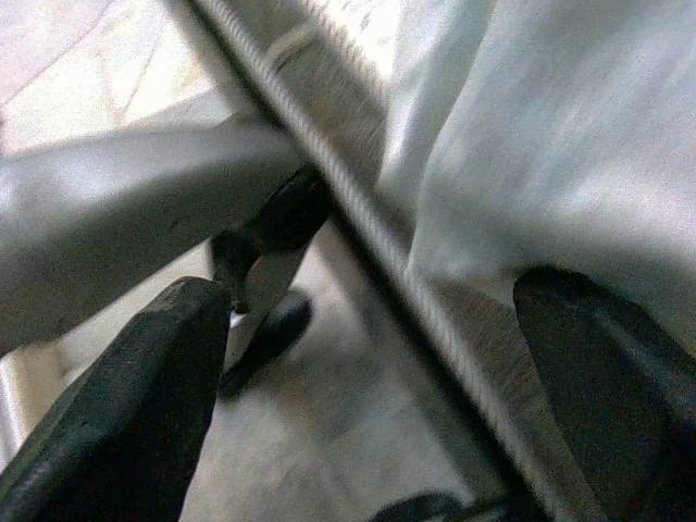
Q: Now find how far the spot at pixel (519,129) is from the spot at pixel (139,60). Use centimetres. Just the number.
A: 100.5
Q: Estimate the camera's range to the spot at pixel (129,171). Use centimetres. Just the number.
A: 24.8
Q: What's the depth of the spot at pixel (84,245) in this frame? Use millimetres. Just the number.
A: 229
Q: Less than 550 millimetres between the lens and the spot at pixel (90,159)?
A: Yes
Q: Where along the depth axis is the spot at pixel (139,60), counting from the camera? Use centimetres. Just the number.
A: 89.0
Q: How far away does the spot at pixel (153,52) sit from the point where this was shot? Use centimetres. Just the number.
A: 89.2
